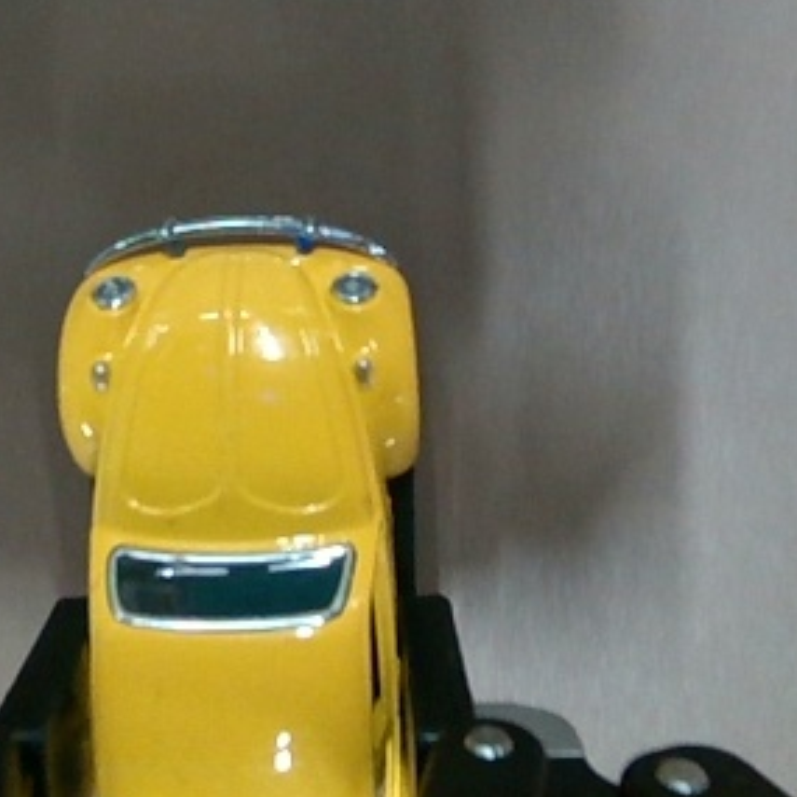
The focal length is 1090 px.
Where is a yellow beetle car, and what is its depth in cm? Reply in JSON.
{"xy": [236, 353], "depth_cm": 12.5}
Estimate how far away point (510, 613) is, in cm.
15.6
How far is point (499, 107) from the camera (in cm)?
14.4
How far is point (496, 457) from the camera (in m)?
0.152
